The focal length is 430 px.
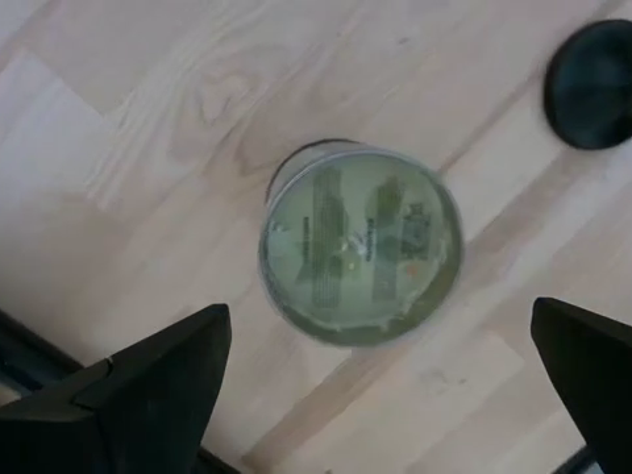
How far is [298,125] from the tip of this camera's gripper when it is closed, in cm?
14.5

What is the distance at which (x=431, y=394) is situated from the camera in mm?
280

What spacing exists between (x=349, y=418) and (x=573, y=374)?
217 mm

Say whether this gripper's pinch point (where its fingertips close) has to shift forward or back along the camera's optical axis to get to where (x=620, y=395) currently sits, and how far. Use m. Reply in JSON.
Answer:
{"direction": "back", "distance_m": 0.034}

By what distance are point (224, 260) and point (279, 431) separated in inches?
4.86

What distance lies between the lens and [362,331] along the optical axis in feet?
0.539

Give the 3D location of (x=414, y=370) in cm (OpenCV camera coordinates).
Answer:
(6.4, 8.7, 27.4)

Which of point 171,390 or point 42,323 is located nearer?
point 171,390

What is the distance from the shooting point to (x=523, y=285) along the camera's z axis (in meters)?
0.261

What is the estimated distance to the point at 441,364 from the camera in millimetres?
274

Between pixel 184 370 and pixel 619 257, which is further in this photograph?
pixel 619 257

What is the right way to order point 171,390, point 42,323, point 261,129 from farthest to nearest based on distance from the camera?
1. point 42,323
2. point 261,129
3. point 171,390

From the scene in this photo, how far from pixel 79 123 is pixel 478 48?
0.210 meters

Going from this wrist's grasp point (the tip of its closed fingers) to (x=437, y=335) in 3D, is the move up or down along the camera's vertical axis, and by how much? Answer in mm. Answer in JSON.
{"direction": "down", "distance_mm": 42}

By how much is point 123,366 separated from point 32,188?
0.655 feet

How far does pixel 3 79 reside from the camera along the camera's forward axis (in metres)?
0.214

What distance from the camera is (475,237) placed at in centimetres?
25.1

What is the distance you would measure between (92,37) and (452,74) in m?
0.181

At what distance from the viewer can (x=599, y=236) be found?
255mm

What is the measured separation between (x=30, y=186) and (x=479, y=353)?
0.280 metres

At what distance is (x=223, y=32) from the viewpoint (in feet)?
0.699

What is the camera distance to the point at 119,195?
23.2cm

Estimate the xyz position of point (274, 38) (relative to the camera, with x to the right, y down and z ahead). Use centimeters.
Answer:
(-2.0, -9.9, 21.5)

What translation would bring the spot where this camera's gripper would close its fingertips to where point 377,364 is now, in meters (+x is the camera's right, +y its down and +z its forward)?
(0.023, 0.061, 0.162)

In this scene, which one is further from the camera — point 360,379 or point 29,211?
point 360,379

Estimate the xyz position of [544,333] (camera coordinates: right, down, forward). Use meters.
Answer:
(0.055, 0.023, 0.099)

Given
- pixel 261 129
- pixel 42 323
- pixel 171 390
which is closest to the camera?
pixel 171 390
